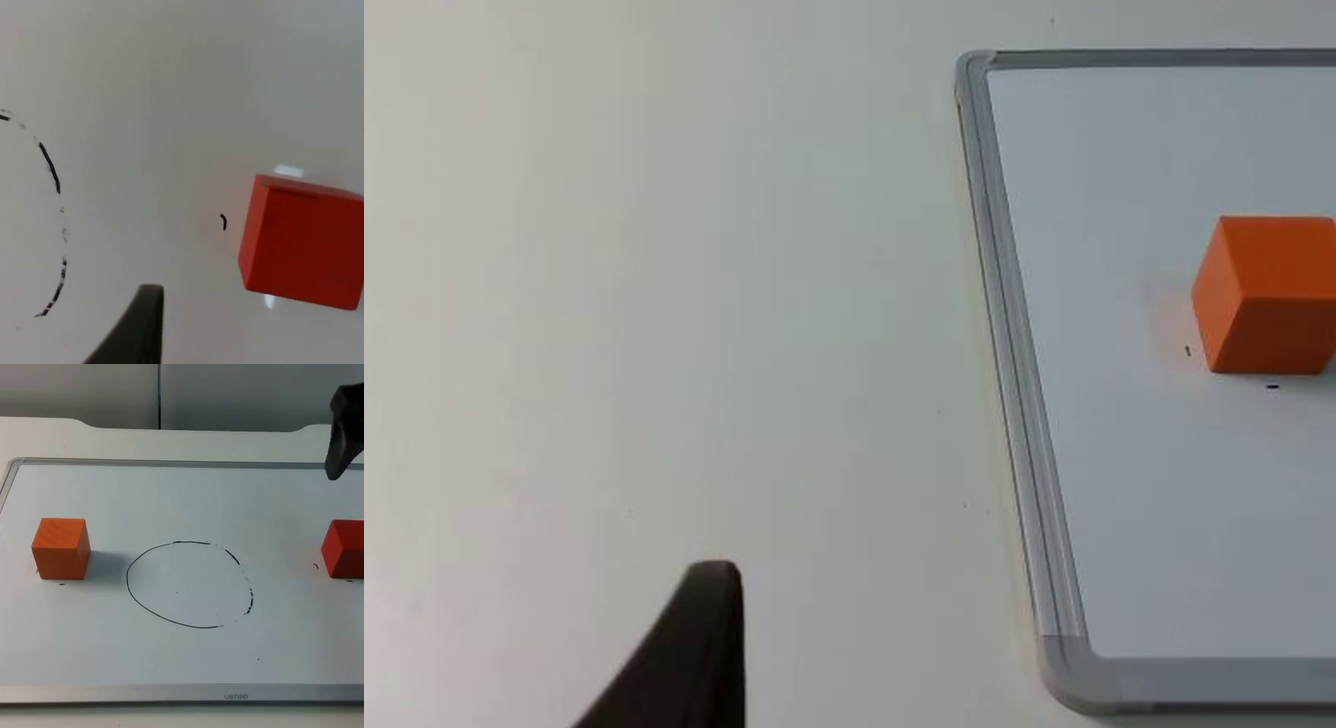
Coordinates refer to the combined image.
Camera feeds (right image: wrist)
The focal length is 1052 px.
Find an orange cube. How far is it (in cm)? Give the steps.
Pixel: (1267, 294)
Opposite edges: (1264, 216), (1264, 374)
Apparent span = 374 - 216 = 158 px
Actual span ~ 7.0 cm
Distance from the camera = focal length * actual span / apparent span = 1052 * 7.0 / 158 = 46.6 cm
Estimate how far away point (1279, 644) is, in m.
0.399
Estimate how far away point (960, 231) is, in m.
0.551
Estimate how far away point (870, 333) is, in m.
0.506
